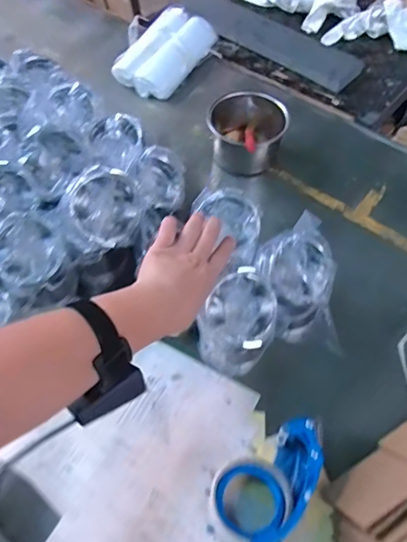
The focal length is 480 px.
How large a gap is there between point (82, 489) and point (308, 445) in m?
0.260

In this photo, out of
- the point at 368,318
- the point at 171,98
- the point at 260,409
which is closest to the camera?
the point at 260,409

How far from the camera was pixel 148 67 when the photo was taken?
922mm

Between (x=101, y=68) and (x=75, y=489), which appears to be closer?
(x=75, y=489)

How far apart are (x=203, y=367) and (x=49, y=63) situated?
57.3 centimetres

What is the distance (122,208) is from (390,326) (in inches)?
15.56

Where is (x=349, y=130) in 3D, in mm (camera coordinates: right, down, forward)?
(264, -255, 882)

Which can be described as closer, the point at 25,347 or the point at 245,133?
the point at 25,347

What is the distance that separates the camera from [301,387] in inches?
24.42

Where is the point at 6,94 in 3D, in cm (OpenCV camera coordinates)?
(-32.0, -28.6, 76.8)

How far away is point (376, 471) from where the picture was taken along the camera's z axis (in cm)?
53.9

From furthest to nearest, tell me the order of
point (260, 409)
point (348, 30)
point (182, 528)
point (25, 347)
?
point (348, 30) > point (260, 409) > point (182, 528) > point (25, 347)

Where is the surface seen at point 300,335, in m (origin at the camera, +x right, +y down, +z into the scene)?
(0.131, 0.088, 0.656)

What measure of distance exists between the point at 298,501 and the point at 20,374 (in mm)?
321

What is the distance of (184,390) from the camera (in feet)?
2.028

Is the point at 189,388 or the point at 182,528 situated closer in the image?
the point at 182,528

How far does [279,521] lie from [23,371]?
0.319m

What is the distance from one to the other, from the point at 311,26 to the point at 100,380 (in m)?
0.982

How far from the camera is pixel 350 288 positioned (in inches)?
28.31

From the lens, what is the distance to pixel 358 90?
3.139 ft

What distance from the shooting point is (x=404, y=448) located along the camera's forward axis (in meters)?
0.552

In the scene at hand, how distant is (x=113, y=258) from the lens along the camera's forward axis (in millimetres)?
677

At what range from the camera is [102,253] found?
634 mm
